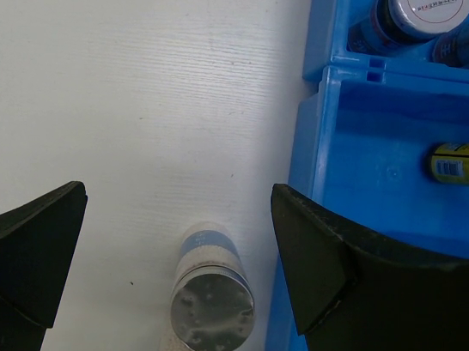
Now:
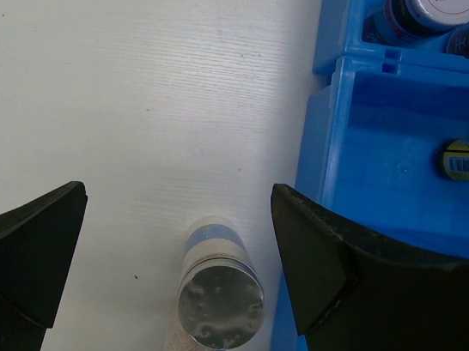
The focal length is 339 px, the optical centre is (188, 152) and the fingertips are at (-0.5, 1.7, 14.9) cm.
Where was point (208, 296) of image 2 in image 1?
[199, 303]
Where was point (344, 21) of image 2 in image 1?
[329, 30]
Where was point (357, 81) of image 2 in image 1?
[343, 90]
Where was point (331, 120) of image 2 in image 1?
[318, 128]
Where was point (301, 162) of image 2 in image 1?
[292, 167]
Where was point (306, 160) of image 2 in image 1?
[296, 166]
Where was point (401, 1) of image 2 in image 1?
[386, 9]
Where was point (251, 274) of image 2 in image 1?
[241, 281]
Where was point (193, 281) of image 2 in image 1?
[185, 289]
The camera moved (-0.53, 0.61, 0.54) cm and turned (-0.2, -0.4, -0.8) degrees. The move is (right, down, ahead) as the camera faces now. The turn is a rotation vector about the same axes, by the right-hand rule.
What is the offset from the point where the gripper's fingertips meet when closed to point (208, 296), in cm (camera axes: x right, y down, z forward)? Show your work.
In image 1: (199, 303)
Lens distortion: small
Corrected for the turn = (199, 303) rotated by (0.2, 0.4, 0.8) degrees = (199, 302)
Shift in x = 199 - 208 = -9 px, too small to triangulate
Depth ~ 21.3 cm
Right of the camera = (x - centre x) * depth / focal length = (208 - 188) * 21.3 / 339 = 1.3 cm
Down from the camera = (y - centre y) * depth / focal length = (296 - 152) * 21.3 / 339 = 9.0 cm
From the fingertips = (right, down, depth) - fingertips = (1.3, 9.0, 21.3) - (-0.5, 1.7, 14.9) = (1.8, 7.3, 6.4) cm
Would closing now pinch that exact spot? no
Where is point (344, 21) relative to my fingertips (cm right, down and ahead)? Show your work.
In image 1: (329, 30)
Lens distortion: small
Corrected for the turn = (329, 30) rotated by (0.2, 0.4, 0.8) degrees = (334, 30)
Shift in x = 334 - 344 = -10 px
Pixels from centre = 334 - 188 = 146 px
Depth = (focal length * move right - pixels from centre * move ahead) / shift = (339 * (-0.53) - 146 * 0.54) / (-10) = (-179.67 - 78.84) / (-10) = -258.51 / (-10) = 25.9 cm
Right of the camera ~ 12.0 cm
Down from the camera ~ -10.2 cm
From the fingertips = (right, down, depth) - fingertips = (12.0, -10.2, 25.9) - (-0.5, 1.7, 14.9) = (12.5, -11.9, 11.0) cm
Would closing now pinch that exact spot? no
